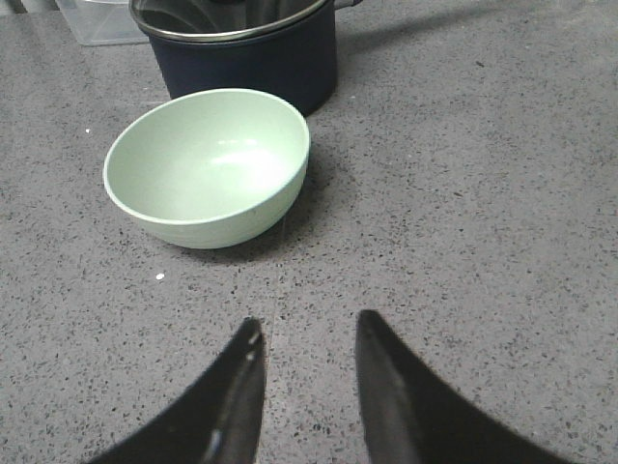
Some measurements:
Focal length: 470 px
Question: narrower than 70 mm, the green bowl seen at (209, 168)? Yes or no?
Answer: No

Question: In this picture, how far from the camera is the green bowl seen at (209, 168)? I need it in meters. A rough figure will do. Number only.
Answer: 0.37

